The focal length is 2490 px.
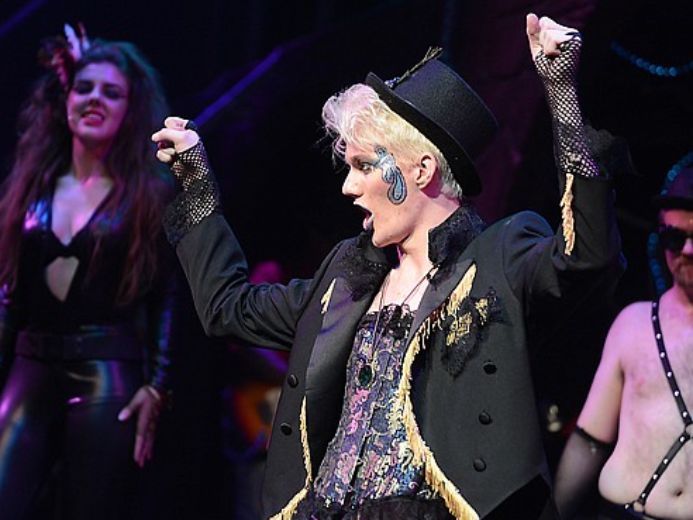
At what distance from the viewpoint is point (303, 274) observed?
12.4 m

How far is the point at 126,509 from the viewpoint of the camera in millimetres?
8815

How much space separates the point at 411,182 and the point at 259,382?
20.4ft

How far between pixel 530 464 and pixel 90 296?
12.1ft

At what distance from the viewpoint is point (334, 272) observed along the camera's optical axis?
20.6 feet

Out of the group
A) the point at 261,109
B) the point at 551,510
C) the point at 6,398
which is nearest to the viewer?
the point at 551,510

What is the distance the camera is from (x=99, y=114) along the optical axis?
9.26 metres

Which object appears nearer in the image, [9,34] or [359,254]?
[359,254]

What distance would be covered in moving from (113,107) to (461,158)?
3.71m

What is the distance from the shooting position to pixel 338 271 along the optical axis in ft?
20.5

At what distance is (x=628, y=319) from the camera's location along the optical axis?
357 inches

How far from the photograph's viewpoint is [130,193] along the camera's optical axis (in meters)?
9.15

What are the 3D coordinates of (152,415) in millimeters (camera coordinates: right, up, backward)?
(-688, -550, -8831)

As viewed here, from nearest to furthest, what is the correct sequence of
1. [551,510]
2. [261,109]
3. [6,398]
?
[551,510], [6,398], [261,109]

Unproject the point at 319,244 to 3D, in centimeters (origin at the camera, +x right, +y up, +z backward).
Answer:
(-14, 8, -1223)

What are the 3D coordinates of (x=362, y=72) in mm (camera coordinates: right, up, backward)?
(73, 842, -11173)

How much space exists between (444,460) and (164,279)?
3.75 metres

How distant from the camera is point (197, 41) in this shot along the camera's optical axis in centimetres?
1248

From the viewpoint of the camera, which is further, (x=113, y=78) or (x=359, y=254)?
(x=113, y=78)

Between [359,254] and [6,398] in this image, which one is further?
[6,398]

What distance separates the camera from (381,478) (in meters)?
5.60

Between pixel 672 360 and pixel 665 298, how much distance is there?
46 centimetres

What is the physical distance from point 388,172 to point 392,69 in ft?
16.8
